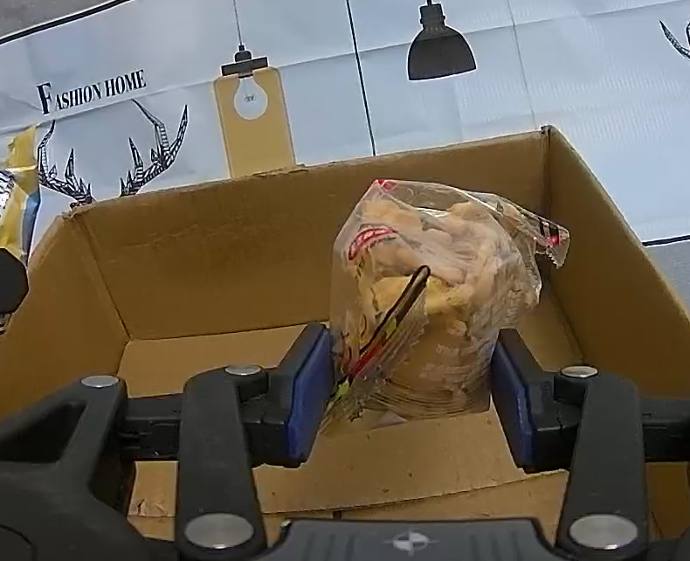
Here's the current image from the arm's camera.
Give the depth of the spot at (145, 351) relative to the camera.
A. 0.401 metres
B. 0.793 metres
A
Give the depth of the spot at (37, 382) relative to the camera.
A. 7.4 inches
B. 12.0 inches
B
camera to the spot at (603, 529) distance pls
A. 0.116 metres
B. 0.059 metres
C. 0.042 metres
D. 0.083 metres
B
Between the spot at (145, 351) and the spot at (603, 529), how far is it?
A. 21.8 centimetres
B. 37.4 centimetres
B
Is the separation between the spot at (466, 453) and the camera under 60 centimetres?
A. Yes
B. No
A
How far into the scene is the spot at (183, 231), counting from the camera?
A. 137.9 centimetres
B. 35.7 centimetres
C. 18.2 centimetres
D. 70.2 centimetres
B
